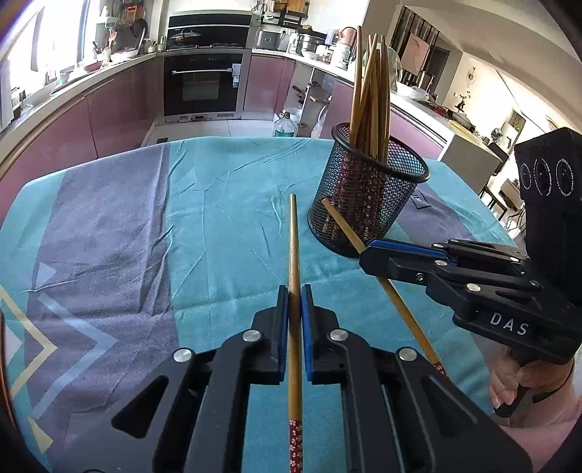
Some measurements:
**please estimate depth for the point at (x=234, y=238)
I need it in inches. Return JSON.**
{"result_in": 7.0}

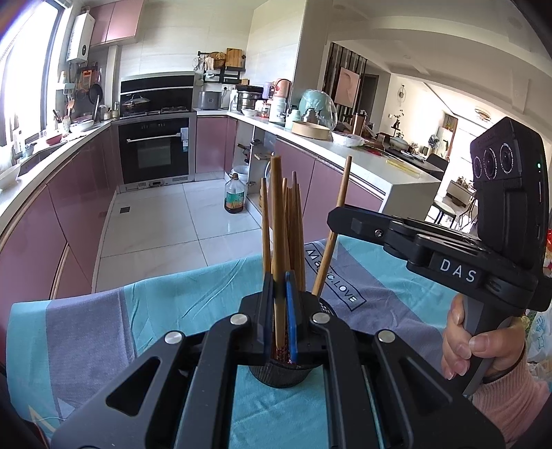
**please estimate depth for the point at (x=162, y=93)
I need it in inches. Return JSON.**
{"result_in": 68.2}

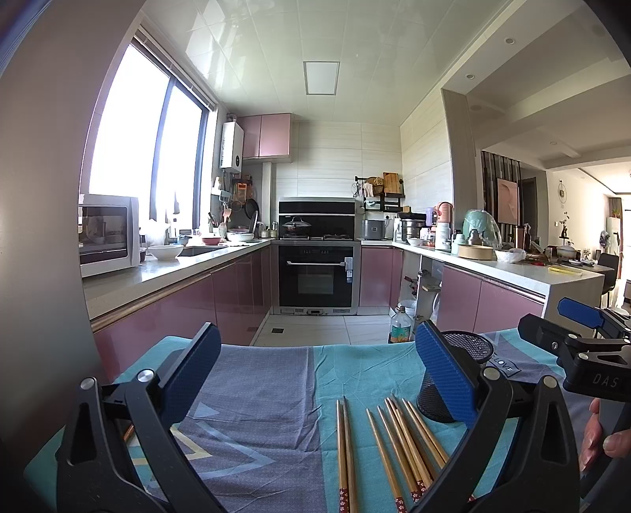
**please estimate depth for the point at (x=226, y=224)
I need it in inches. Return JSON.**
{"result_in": 88.0}

